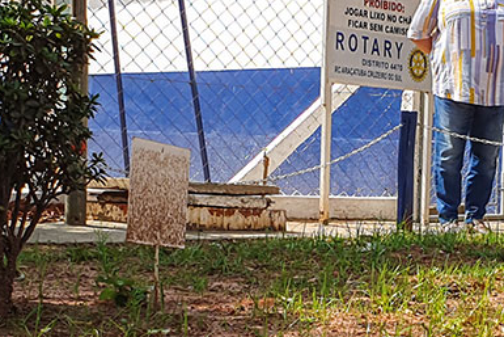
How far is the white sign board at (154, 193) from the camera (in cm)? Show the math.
Opposite edges: (159, 142), (154, 246)
True span ≈ 34.3 cm
Apparent span = √((159 − 154)² + (246 − 142)²) = 104 px
Focal length ≈ 1180 px
Depth = focal length × true span ÷ apparent span = 1180 × 34.3 ÷ 104 = 389.2 cm
